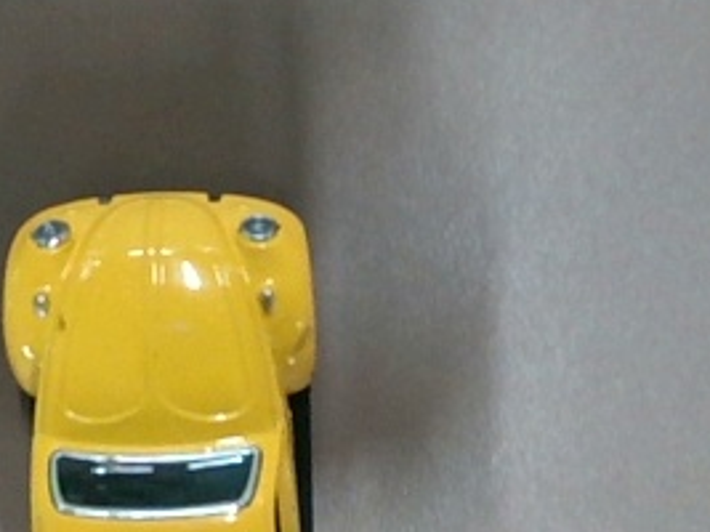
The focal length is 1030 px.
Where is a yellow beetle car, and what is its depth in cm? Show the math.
Location: (158, 512)
Edges: (32, 519), (300, 505)
Size in pixels = sqrt((300 - 32)^2 + (519 - 505)^2) = 268 px
Real size ≈ 3.8 cm
Distance = focal length * real size / size in pixels = 1030 * 3.8 / 268 = 14.6 cm
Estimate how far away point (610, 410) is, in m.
0.167
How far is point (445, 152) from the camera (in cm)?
16.2
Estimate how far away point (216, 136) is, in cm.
16.3
